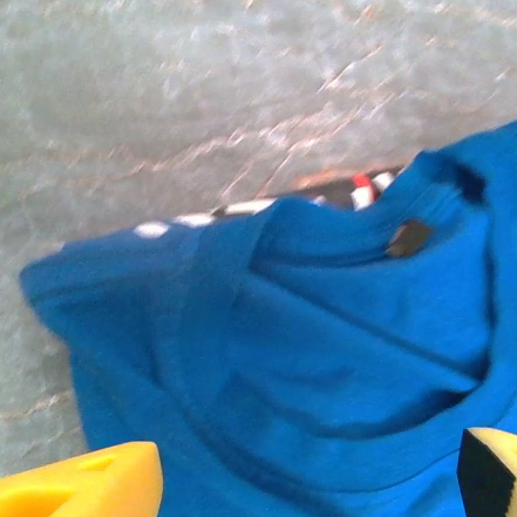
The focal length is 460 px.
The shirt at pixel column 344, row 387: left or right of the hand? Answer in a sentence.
Relative to my fingers, the shirt at pixel column 344, row 387 is on my right.
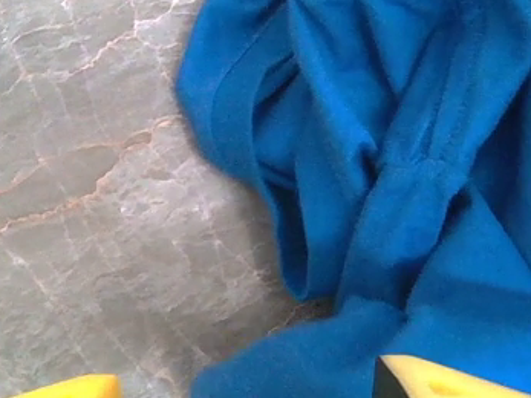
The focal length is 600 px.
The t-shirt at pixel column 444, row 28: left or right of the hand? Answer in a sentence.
Relative to my fingers, the t-shirt at pixel column 444, row 28 is on my right.
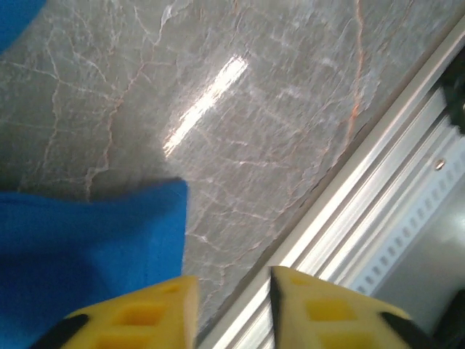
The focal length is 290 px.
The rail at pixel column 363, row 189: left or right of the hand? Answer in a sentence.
Relative to my fingers, the rail at pixel column 363, row 189 is on my right.
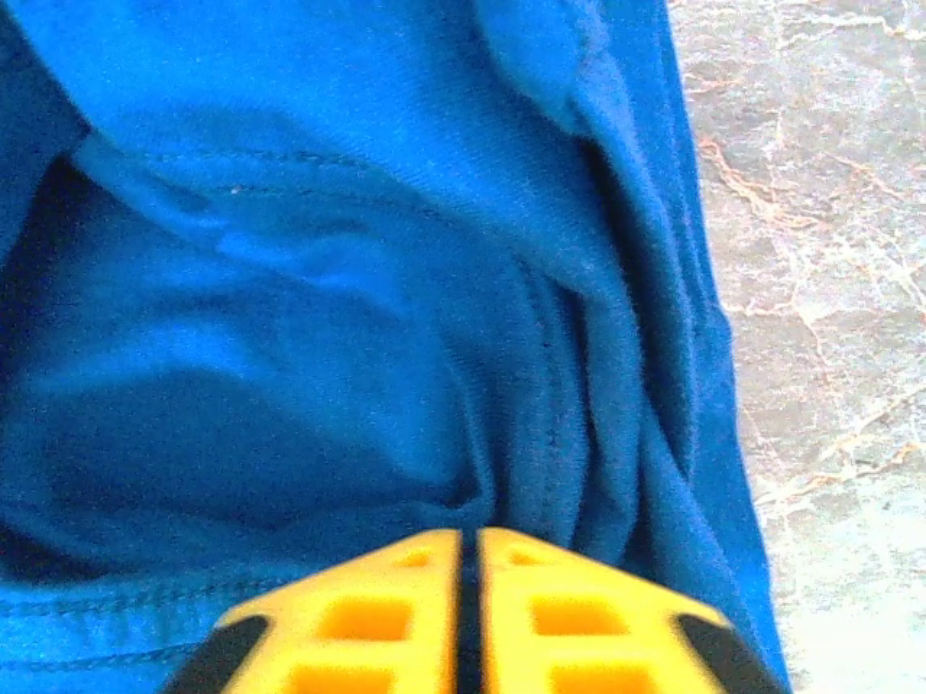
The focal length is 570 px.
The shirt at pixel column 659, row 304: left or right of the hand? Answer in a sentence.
Relative to my fingers, the shirt at pixel column 659, row 304 is on my right.
